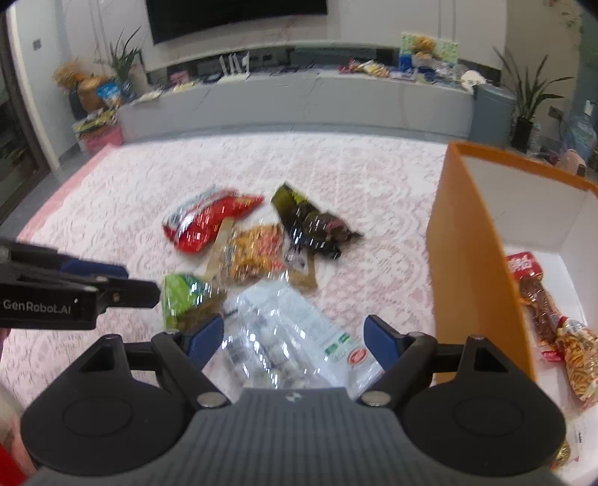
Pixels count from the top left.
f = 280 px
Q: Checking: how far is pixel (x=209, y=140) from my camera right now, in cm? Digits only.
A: 53.2
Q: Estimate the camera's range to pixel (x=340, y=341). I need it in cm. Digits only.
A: 20.8
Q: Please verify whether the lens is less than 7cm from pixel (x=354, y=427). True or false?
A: true
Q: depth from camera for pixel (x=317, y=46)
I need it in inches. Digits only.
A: 57.0
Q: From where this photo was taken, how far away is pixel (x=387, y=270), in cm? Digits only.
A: 26.8
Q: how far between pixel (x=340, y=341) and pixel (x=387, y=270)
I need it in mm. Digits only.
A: 97
